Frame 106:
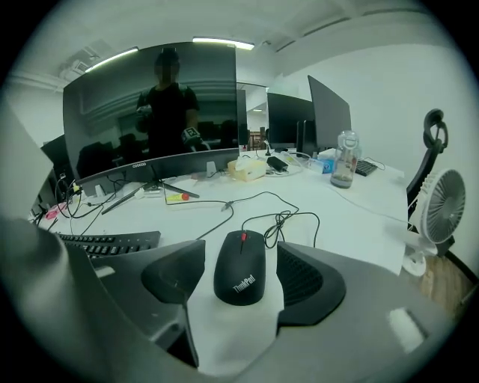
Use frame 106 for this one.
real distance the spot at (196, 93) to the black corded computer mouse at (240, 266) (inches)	15.5
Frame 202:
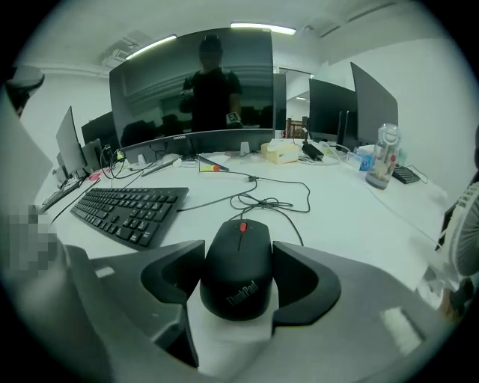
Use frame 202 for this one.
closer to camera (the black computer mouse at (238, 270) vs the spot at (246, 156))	black computer mouse at (238, 270)
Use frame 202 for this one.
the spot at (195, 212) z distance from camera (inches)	7.2
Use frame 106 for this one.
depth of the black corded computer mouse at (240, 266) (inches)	4.2
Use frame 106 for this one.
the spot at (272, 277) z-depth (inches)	4.5
